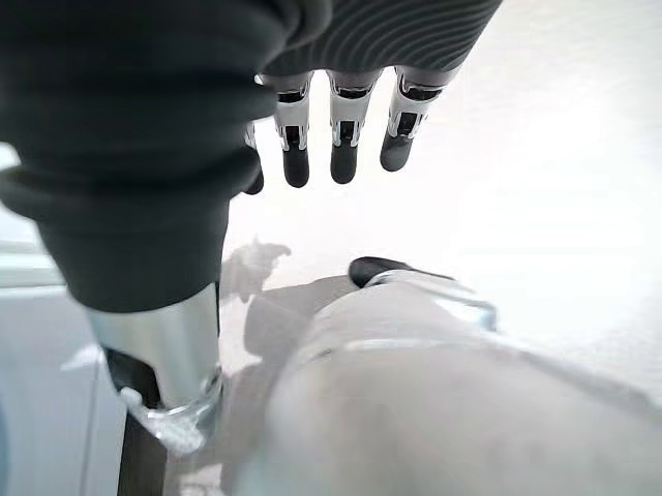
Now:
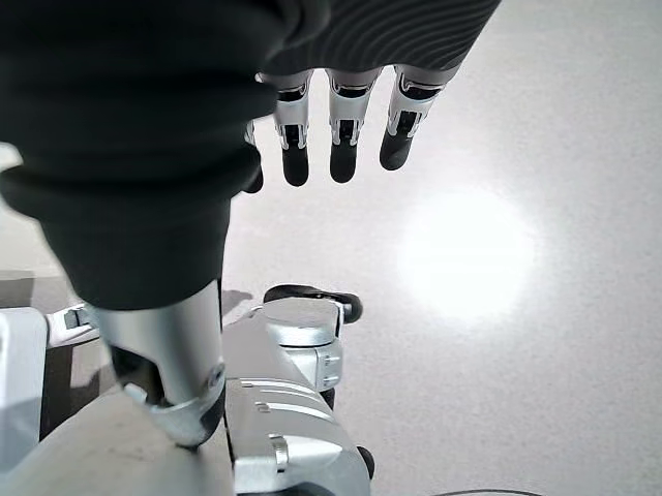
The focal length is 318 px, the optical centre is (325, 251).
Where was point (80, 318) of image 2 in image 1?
hidden
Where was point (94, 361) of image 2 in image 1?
hidden
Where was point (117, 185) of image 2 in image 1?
on the gripper
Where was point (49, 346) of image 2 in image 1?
hidden
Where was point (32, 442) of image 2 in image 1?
hidden
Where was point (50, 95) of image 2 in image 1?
on the gripper
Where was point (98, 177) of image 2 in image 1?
on the gripper
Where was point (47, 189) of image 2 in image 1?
on the gripper
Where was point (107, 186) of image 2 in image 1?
on the gripper
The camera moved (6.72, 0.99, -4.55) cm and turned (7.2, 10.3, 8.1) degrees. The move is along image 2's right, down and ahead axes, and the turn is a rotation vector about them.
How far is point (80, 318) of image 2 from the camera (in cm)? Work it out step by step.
In image 1: hidden, so can't triangulate
Depth ≈ 61.2 cm
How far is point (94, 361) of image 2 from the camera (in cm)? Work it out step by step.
In image 1: hidden, so can't triangulate
Depth ≈ 68.3 cm
